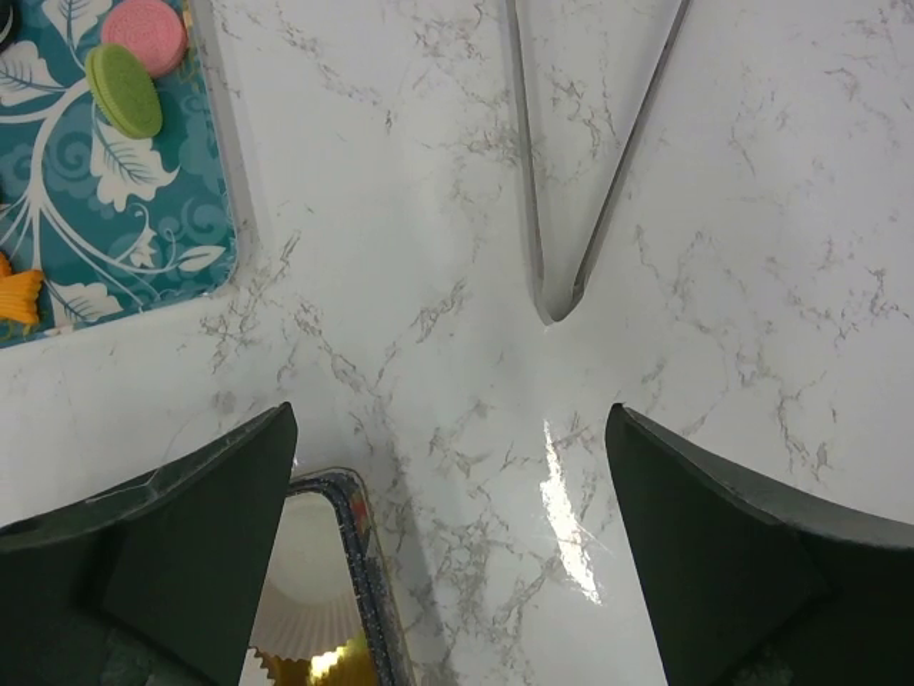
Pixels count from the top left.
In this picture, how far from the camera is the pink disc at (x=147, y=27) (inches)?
11.7 inches
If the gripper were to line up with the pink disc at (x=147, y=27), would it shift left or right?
left
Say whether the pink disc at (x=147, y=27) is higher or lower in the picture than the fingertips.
higher
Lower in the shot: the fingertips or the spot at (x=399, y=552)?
the spot at (x=399, y=552)
